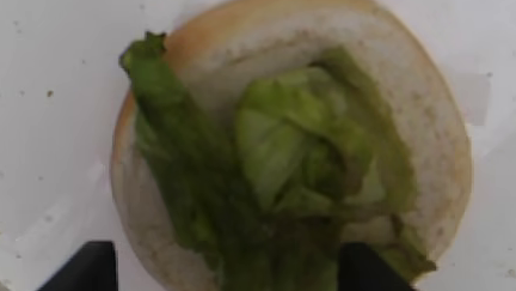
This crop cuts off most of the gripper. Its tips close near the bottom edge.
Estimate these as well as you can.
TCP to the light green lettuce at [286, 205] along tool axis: 1.5 centimeters
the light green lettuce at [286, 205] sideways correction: 1.3 centimeters right
